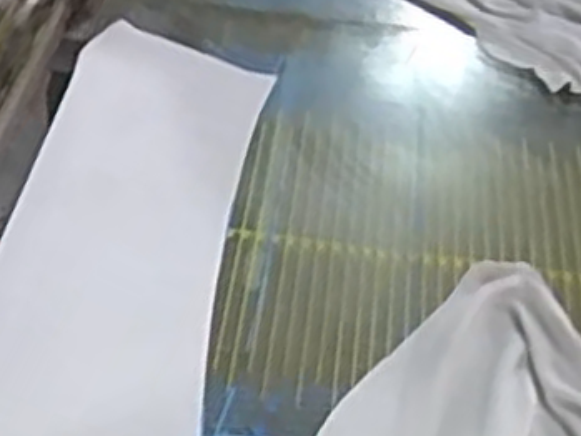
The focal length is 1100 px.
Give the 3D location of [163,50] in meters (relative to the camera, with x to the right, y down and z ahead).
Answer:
(-0.104, -0.138, 0.910)

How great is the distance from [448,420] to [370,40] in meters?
0.42

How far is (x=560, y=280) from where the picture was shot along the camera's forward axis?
29.15 inches

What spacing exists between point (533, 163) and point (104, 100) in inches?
13.13

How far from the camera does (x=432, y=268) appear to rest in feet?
2.37

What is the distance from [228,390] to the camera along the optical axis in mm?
621

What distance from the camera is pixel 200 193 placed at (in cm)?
77.3

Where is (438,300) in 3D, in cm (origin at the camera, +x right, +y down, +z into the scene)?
(9.4, 5.3, 70.0)

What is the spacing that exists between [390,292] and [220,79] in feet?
0.90

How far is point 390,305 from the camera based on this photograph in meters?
0.69

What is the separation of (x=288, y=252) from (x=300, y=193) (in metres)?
0.06

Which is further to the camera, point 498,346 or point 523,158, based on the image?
point 523,158

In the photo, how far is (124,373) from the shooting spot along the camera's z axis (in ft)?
2.17

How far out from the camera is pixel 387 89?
0.89m

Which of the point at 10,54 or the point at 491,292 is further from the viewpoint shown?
the point at 10,54

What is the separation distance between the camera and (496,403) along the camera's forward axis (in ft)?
2.07

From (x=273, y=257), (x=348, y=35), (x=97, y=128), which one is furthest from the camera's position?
(x=348, y=35)

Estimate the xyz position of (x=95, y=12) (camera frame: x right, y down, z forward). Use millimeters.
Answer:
(-179, -188, 1012)

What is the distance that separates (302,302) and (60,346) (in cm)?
15.4

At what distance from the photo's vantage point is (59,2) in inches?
36.72

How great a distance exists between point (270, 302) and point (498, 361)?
0.15m

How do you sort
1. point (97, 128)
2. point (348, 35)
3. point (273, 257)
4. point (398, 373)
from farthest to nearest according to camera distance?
1. point (348, 35)
2. point (97, 128)
3. point (273, 257)
4. point (398, 373)

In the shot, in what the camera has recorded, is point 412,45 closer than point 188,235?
No
